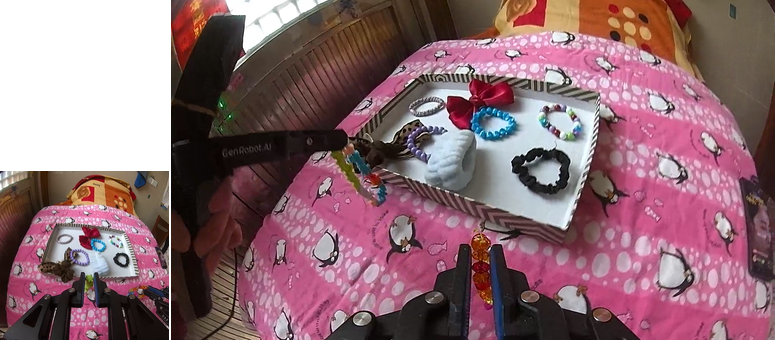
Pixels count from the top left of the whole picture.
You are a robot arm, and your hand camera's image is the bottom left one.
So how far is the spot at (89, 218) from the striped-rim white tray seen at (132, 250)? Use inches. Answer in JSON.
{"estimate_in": 10.7}

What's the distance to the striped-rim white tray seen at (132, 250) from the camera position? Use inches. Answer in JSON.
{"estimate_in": 11.5}

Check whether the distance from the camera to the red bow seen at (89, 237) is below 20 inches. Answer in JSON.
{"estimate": true}

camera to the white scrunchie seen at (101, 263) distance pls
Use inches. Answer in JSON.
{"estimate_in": 9.2}

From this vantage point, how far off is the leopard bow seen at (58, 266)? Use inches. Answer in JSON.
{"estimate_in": 8.2}

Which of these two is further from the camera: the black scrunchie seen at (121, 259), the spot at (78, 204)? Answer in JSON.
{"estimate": "spot at (78, 204)"}

